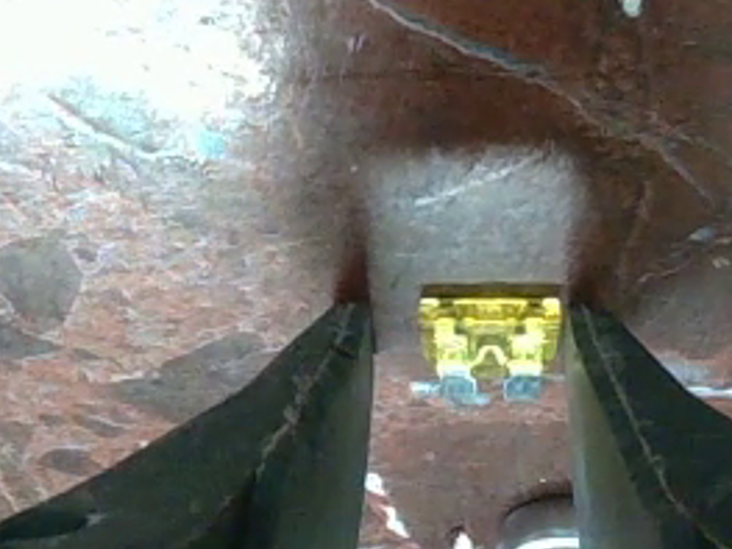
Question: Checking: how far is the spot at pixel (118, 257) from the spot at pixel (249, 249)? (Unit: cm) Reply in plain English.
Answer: About 1.7cm apart.

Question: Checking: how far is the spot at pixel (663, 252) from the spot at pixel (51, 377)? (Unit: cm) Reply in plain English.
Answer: About 8.9cm apart.

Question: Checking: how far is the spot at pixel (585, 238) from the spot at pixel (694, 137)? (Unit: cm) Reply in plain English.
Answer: About 2.0cm apart.

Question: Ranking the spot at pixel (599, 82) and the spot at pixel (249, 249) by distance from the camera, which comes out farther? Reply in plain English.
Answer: The spot at pixel (249, 249) is further away.

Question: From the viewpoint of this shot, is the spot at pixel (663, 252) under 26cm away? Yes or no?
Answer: yes

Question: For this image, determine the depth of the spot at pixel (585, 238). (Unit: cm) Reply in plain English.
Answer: Depth: 13.8cm.

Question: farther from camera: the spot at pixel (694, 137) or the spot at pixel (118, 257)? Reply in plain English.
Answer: The spot at pixel (118, 257) is further.

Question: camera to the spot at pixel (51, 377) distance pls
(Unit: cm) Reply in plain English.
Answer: That's 16.4cm.

